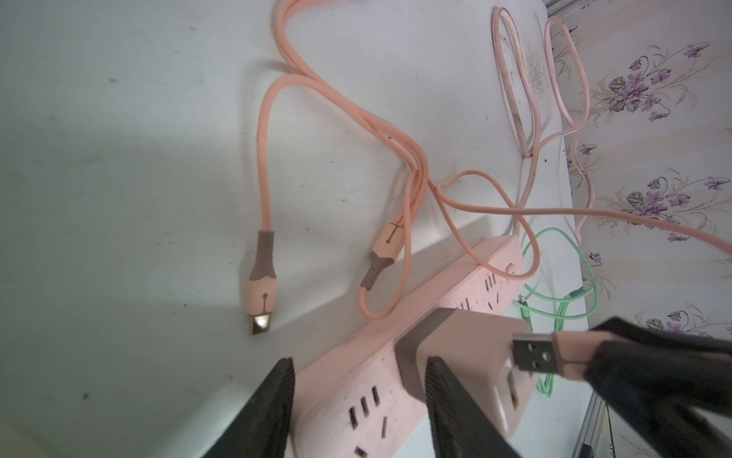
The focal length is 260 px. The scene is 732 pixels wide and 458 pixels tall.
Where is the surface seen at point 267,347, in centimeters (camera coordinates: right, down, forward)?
(-3.9, 4.8, 10.8)

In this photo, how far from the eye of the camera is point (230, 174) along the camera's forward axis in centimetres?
10.4

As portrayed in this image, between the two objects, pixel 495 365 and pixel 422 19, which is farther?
pixel 422 19

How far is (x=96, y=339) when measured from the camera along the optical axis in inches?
2.99

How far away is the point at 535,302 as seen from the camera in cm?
32.6

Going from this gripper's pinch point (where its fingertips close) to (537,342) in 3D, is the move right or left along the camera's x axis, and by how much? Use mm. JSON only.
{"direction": "right", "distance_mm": 61}

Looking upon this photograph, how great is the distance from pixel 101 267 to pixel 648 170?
75.3 cm

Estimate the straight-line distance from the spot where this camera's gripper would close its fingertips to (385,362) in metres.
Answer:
0.019

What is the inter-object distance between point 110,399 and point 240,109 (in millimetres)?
103

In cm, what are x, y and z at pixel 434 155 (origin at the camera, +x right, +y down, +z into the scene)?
(5.7, -5.2, 20.2)

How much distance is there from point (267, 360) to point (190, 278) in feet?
0.145

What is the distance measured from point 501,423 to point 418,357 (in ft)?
0.108

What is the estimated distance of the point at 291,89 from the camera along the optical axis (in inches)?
4.92

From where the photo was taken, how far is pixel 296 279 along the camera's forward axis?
119mm

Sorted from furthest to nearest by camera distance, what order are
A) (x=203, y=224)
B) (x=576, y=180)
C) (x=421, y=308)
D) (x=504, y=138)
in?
(x=576, y=180)
(x=504, y=138)
(x=421, y=308)
(x=203, y=224)

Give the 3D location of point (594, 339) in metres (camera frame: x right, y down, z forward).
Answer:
(0.075, 0.034, 0.082)

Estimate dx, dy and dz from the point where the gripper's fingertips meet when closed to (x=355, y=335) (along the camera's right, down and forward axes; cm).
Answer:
(-0.3, 0.2, 3.6)

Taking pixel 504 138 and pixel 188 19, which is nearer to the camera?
pixel 188 19

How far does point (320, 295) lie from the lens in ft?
0.412

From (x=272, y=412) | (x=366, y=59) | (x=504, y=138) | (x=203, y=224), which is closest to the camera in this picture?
(x=272, y=412)

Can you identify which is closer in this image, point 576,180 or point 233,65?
point 233,65

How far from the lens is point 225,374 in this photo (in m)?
0.097

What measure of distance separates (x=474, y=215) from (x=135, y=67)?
0.784 feet

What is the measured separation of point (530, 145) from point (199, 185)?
0.415 meters

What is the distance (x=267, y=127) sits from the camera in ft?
0.375

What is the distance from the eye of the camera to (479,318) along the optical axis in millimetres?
117

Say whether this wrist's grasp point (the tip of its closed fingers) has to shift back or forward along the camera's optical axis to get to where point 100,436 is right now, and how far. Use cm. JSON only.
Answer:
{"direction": "back", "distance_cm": 2.0}
